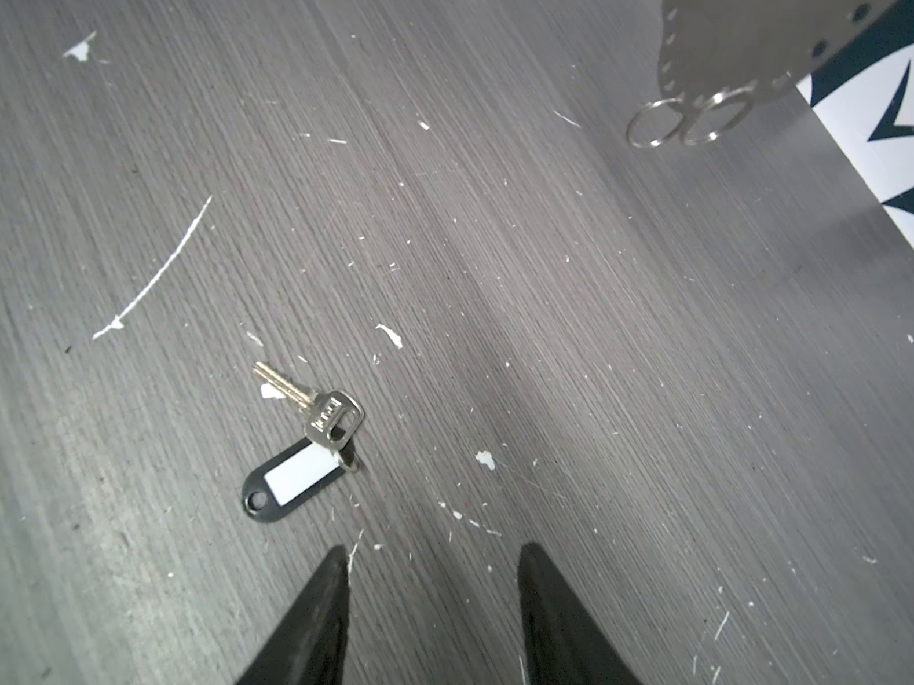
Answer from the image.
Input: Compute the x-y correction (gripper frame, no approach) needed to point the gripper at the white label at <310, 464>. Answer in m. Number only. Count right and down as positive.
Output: (-0.058, 0.030)
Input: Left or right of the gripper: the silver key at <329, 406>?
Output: left
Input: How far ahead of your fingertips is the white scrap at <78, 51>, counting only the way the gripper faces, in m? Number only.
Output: 0.171
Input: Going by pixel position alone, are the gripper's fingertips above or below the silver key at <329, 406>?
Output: below
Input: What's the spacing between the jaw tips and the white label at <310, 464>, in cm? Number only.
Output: 9.2
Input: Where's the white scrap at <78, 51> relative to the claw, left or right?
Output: left
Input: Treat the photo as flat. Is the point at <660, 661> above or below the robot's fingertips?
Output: below
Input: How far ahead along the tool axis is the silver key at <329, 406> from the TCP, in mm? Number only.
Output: 82
